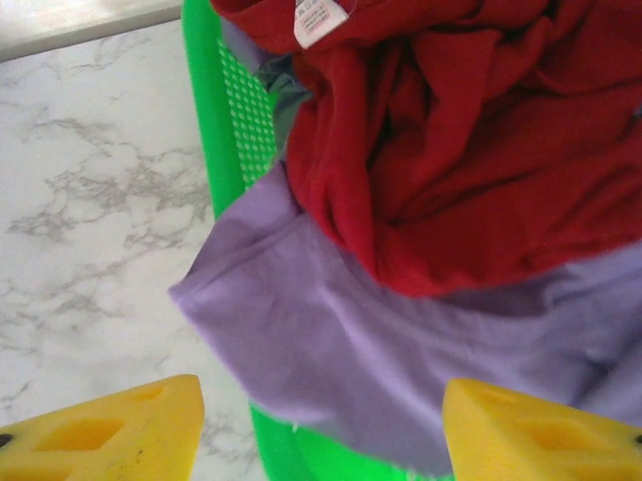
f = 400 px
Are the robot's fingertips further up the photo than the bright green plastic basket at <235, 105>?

No.

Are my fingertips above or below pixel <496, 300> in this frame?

Below.

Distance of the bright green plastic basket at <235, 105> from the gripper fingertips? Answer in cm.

20.3 cm.

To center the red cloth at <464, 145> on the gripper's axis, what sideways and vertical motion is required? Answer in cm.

Right 6.0 cm and up 4.0 cm.

